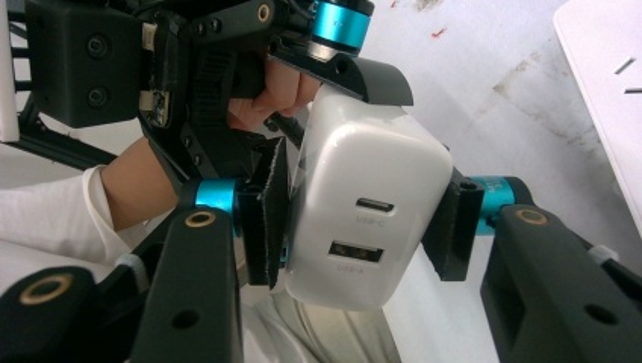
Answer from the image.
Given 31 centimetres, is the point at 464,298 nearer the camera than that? Yes
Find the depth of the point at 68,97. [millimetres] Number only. 126
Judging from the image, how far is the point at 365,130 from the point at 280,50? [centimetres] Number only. 4.9
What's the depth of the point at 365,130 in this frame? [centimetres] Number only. 7.4
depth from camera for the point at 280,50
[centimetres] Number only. 10.5
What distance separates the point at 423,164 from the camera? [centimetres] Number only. 7.8
